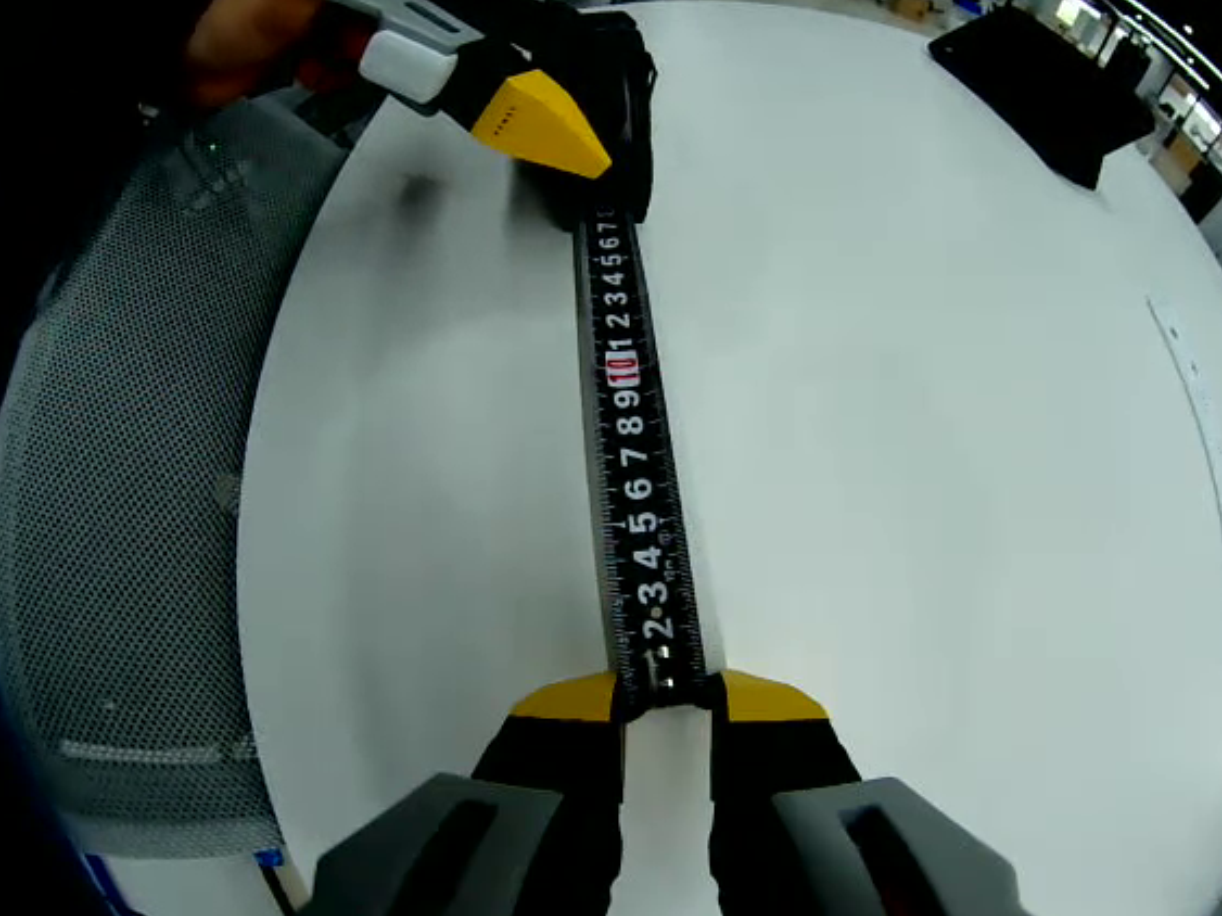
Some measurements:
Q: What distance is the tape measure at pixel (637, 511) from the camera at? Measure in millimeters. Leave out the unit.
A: 122
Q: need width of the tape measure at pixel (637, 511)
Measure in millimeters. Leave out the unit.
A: 22
